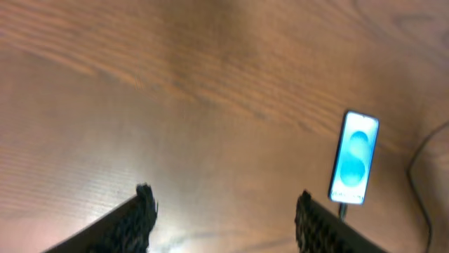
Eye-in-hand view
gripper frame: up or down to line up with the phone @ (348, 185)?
down

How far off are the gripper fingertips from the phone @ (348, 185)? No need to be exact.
38 cm

